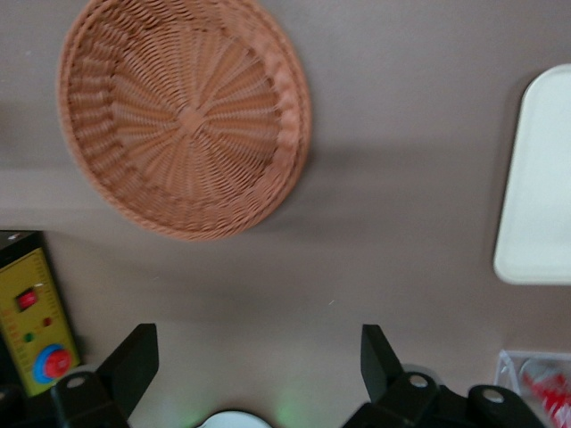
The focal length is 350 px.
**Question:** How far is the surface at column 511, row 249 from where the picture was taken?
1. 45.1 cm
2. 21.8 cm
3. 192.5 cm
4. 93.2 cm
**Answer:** 1. 45.1 cm

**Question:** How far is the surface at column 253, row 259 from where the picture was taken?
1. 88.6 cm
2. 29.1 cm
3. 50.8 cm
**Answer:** 3. 50.8 cm

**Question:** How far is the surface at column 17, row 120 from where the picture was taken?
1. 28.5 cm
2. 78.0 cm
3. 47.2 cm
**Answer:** 3. 47.2 cm

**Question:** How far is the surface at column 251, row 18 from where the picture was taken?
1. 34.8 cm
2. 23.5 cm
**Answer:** 1. 34.8 cm

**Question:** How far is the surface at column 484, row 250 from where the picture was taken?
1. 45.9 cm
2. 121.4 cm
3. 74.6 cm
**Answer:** 1. 45.9 cm

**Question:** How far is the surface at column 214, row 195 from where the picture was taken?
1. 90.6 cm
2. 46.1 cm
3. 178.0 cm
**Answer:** 2. 46.1 cm

